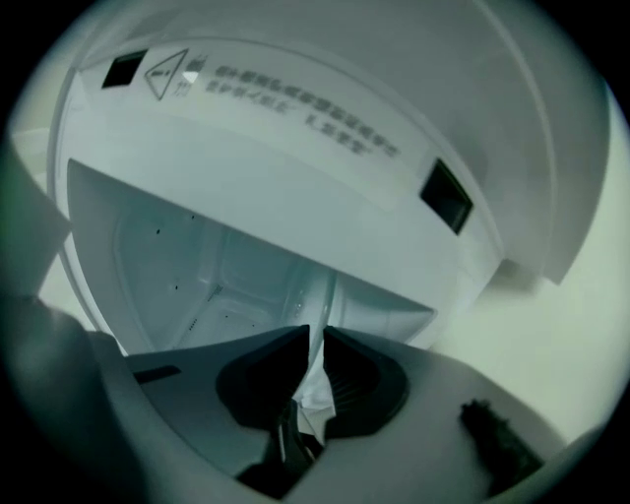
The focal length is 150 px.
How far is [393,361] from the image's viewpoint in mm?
45

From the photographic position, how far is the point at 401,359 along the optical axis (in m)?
0.045

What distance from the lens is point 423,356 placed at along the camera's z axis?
0.143ft

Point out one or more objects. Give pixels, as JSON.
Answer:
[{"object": "warning label", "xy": [295, 108]}]

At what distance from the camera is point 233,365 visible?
39 millimetres

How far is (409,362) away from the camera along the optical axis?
0.042 m
